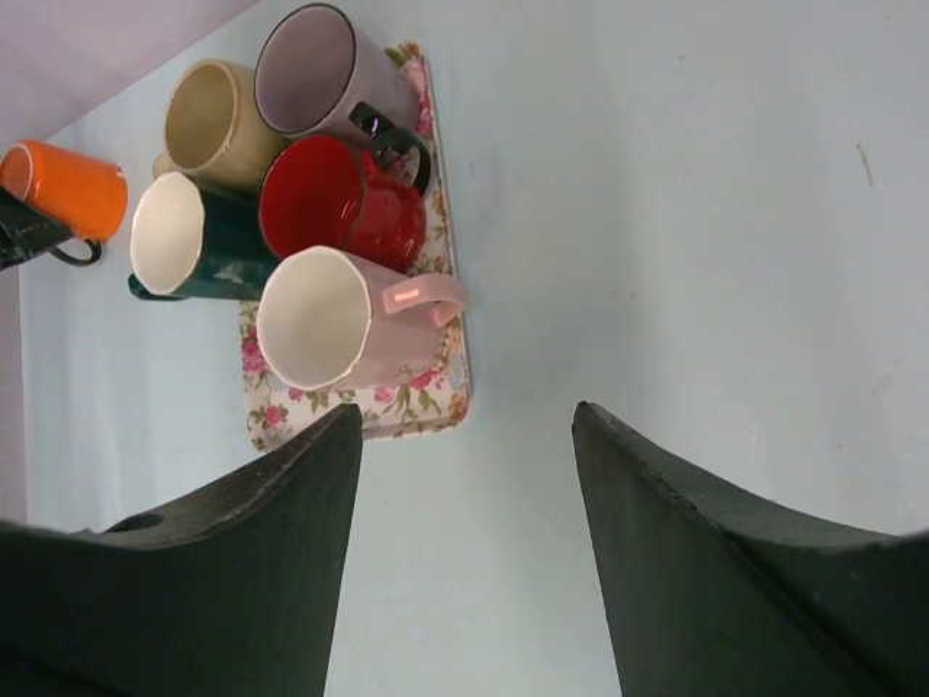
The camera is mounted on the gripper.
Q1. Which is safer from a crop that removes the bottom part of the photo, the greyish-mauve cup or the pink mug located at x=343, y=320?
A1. the greyish-mauve cup

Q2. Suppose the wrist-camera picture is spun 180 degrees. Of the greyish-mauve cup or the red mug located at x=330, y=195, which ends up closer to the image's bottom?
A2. the greyish-mauve cup

